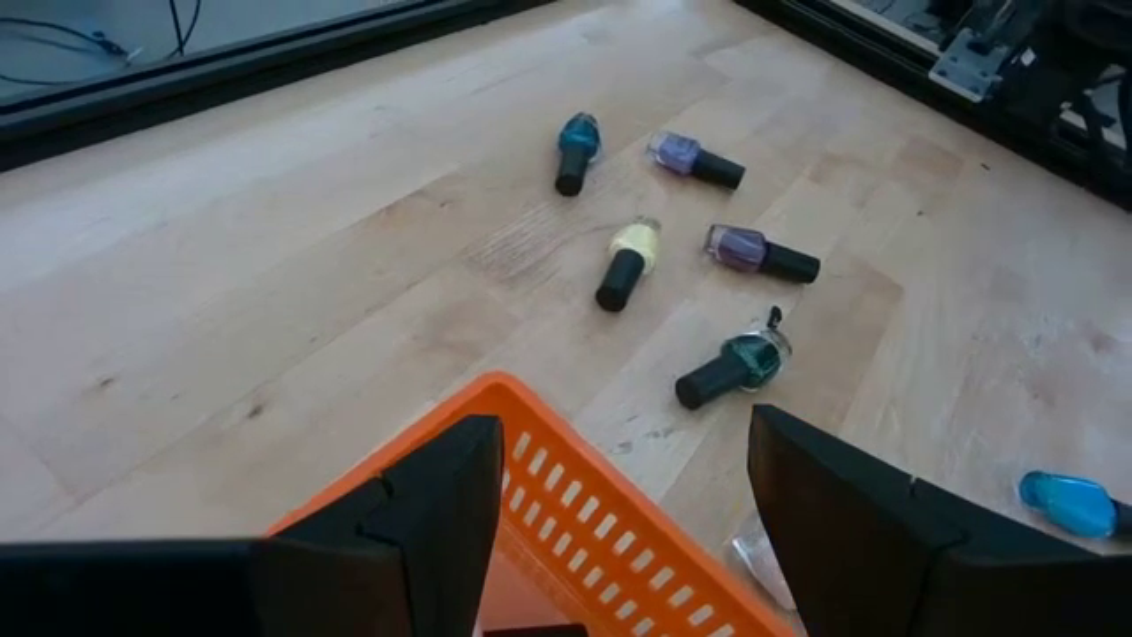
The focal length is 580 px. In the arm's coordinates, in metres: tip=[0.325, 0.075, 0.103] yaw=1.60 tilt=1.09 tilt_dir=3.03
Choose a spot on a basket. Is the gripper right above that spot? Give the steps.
Basket: at (611, 551)
Going straight down, the gripper lands at: (516, 594)
Gap right in the picture ≈ 0.023 m
Gap up in the picture ≈ 0.005 m
Picture right, in the arm's axes = (cos(yaw), sin(yaw)) = (cos(1.60), sin(1.60)) = (-0.029, 1.000)
Picture up, in the arm's axes = (-sin(yaw), cos(yaw)) = (-1.000, -0.029)
Move = gap right × picture right + gap up × picture up = 0.023 × (-0.029, 1.000) + 0.005 × (-1.000, -0.029) = (-0.006, 0.023) m
Target = tip + move = (0.325, 0.075) + (-0.006, 0.023) = (0.319, 0.098) m
Distance to move = √((-0.006)² + 0.023²) = 0.024 m
Lined up (within 0.02 m)? 0.024 ≥ 0.02, so no
